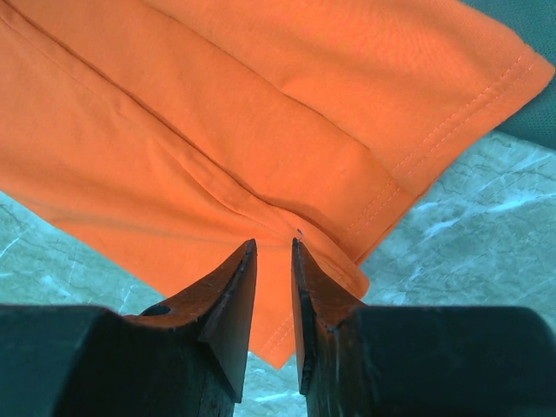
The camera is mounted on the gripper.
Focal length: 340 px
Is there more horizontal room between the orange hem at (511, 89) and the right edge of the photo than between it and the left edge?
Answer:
no
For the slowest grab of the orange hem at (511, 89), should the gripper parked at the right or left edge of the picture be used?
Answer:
left
